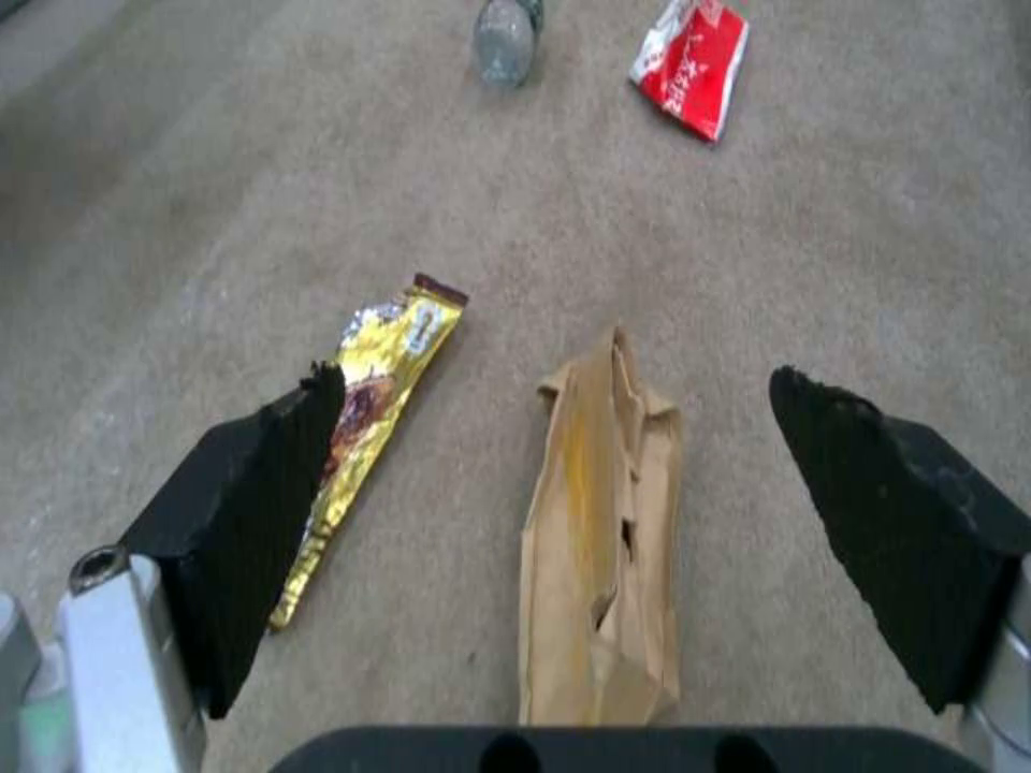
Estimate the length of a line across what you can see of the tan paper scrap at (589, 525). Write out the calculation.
Real size ≈ 9.1 cm
Edge pixels: (524, 525), (675, 527)
Apparent size = √((675 - 524)² + (527 - 525)²) = 151 px
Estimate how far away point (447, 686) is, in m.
0.286
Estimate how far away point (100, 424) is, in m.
0.377
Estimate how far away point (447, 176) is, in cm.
47.7
